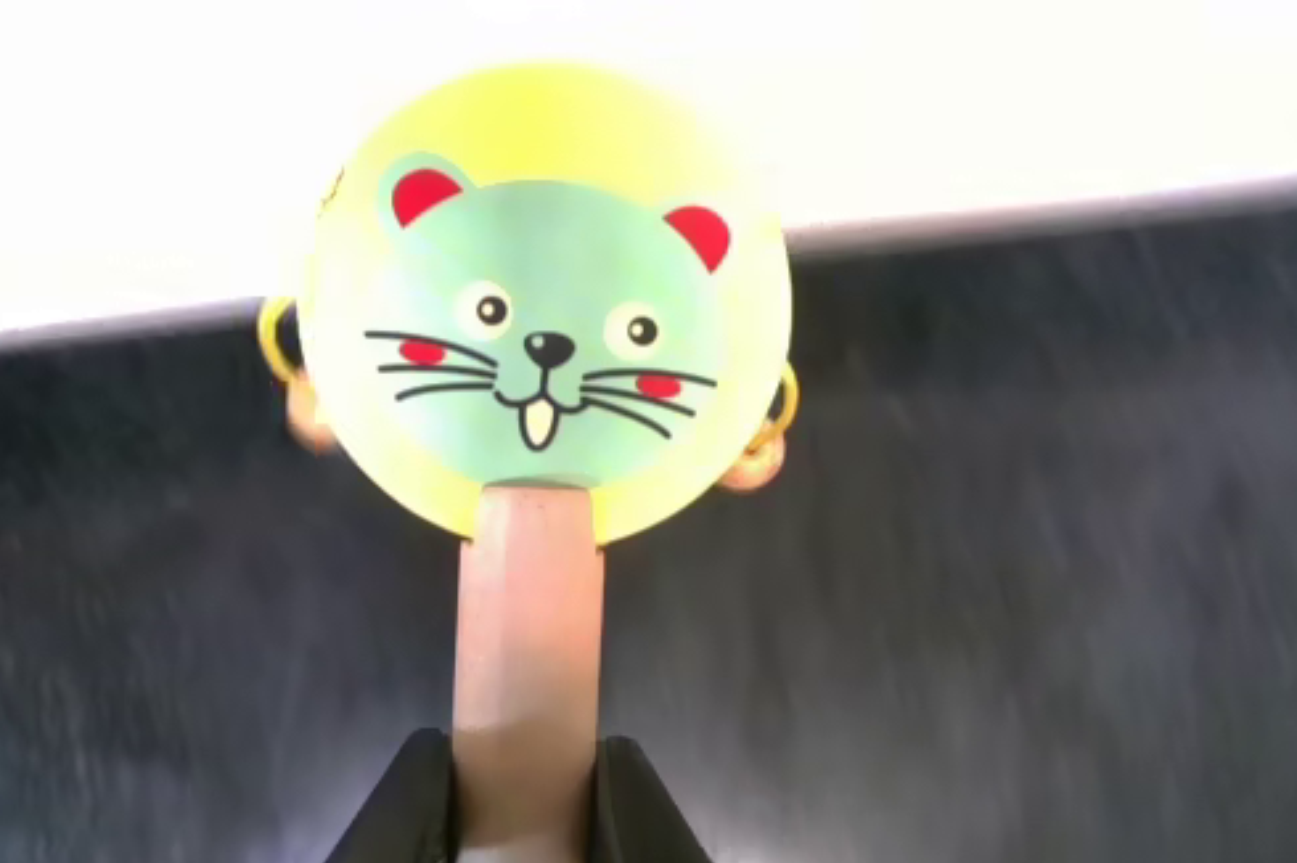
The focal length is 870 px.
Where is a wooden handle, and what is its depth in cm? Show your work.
Pixel: (530, 599)
Edge pixels: (453, 718), (593, 723)
Size in pixels = sqrt((593 - 453)^2 + (723 - 718)^2) = 140 px
Actual size: about 1.4 cm
Depth = focal length * actual size / size in pixels = 870 * 1.4 / 140 = 8.7 cm
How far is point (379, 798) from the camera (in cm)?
7.8
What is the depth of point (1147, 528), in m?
0.229
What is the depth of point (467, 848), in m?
0.083
